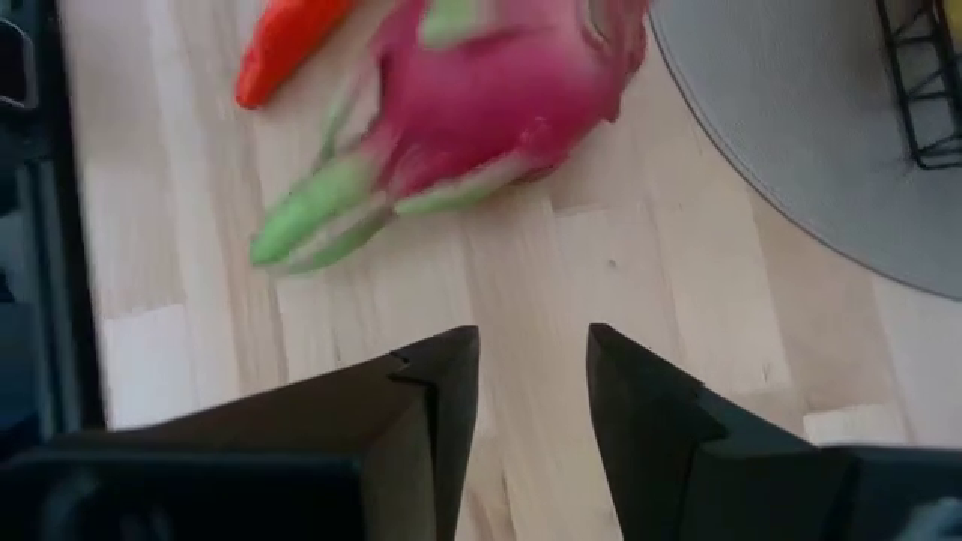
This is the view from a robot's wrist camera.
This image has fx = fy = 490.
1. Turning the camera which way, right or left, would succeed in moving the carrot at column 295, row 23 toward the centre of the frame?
Left.
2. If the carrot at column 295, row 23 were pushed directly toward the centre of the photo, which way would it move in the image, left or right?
Right.
